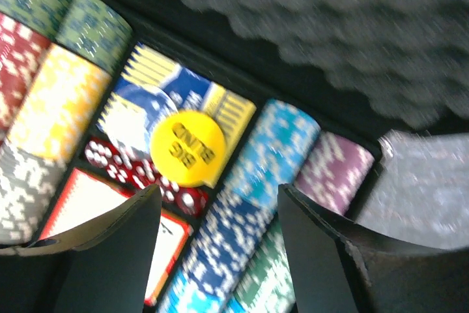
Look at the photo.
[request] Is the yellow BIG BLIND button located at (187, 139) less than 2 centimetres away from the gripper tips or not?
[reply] no
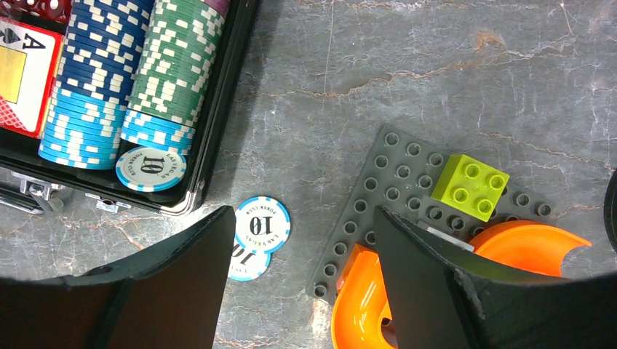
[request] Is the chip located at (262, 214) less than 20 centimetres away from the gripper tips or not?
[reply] yes
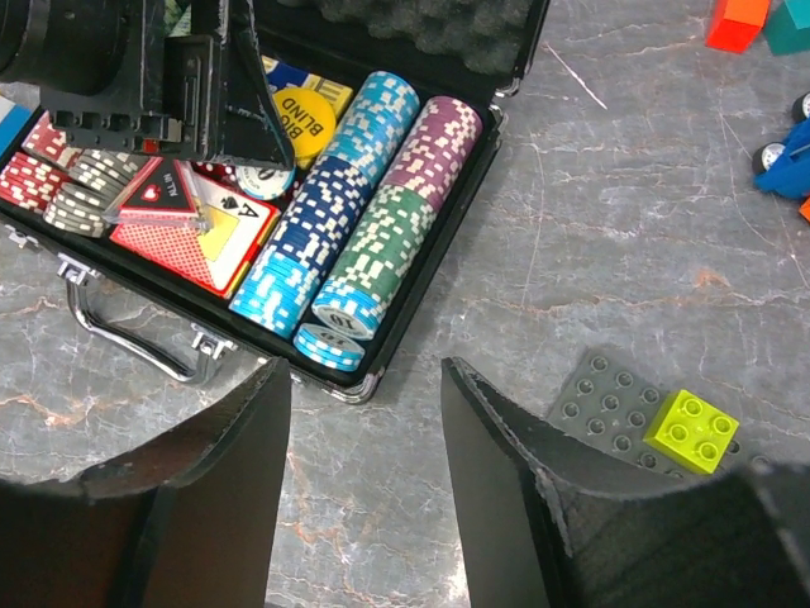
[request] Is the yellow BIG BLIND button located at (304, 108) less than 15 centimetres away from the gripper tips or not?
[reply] no
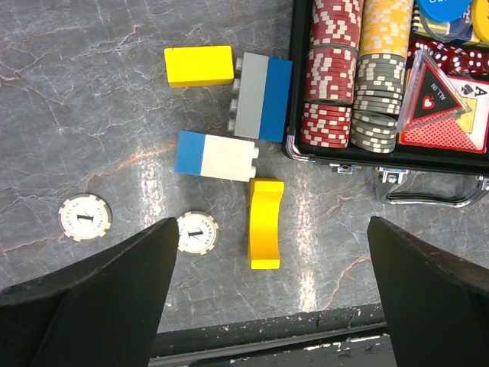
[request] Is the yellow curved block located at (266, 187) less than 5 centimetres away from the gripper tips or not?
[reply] no
